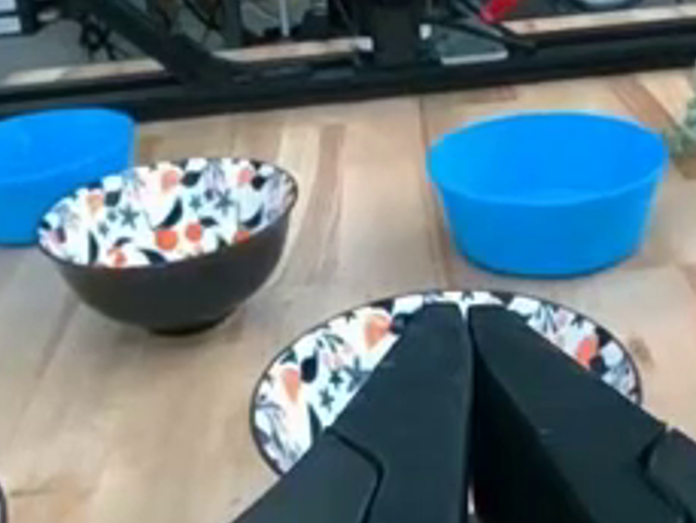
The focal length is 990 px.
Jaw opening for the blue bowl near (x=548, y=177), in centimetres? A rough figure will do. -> Close to 10 centimetres.
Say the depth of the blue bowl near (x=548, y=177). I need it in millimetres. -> 532 millimetres from the camera.
